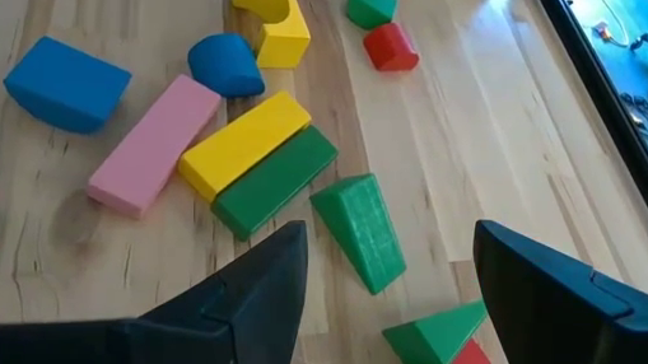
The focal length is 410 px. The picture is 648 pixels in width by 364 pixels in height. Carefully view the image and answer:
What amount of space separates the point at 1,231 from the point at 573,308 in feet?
0.650

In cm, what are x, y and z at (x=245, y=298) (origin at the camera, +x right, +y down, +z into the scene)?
(-1.2, 1.8, 6.7)

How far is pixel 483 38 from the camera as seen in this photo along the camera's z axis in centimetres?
39.8

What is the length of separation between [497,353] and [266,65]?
0.734 ft

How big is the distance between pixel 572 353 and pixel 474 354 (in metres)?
0.173

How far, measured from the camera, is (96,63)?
195mm

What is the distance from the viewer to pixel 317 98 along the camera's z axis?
0.889 feet

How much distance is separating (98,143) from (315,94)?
0.422 ft

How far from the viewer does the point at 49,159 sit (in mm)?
190

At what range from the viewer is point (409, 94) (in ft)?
1.024

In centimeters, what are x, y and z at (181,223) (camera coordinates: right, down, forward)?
(-6.6, 1.9, 20.1)

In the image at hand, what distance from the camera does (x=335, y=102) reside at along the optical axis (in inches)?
10.90

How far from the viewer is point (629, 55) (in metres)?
2.873

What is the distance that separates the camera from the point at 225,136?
0.214m

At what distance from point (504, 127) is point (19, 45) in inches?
13.12

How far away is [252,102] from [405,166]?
0.353 ft

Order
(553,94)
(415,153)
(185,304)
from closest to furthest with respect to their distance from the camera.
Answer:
(185,304) → (415,153) → (553,94)

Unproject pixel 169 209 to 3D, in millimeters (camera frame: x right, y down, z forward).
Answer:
(-72, 13, 202)

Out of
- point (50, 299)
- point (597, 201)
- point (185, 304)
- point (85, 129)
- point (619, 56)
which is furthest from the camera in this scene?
point (619, 56)

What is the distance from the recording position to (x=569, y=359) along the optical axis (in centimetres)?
6.5

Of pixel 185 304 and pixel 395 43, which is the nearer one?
pixel 185 304

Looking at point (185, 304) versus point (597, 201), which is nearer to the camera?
point (185, 304)

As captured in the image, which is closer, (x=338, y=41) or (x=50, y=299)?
(x=50, y=299)
